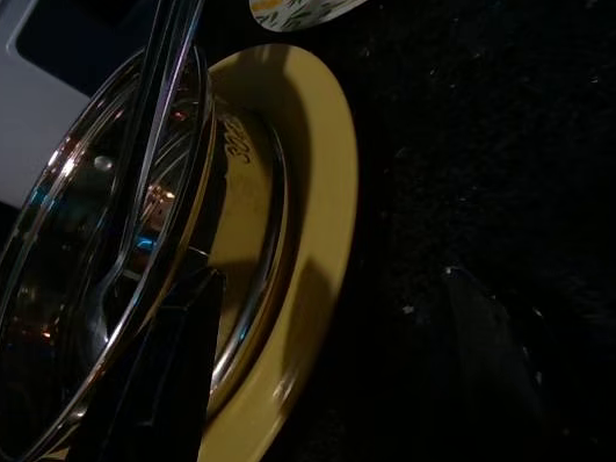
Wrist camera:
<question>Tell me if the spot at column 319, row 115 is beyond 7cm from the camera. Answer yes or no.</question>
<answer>Yes.</answer>
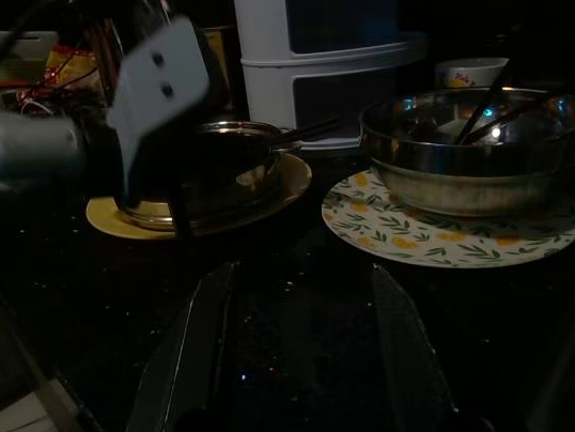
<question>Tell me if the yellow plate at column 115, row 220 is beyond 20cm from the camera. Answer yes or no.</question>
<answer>Yes.</answer>
